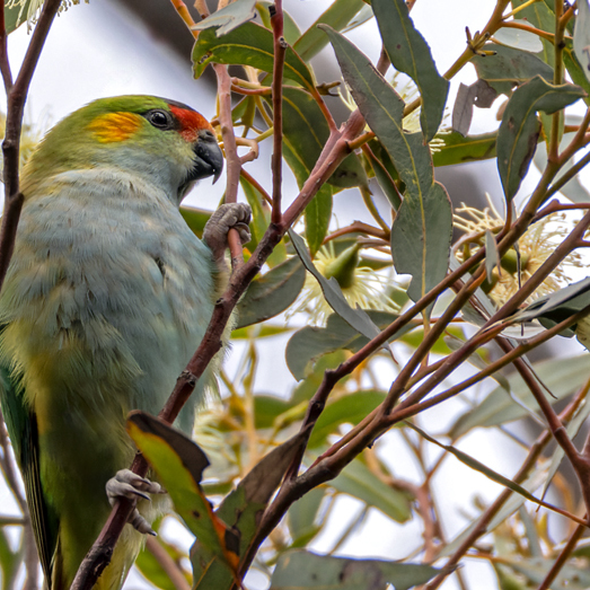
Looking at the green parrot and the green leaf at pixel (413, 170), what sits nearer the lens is the green leaf.
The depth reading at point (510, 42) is 10.6 in.
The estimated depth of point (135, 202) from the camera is 13.7 in.
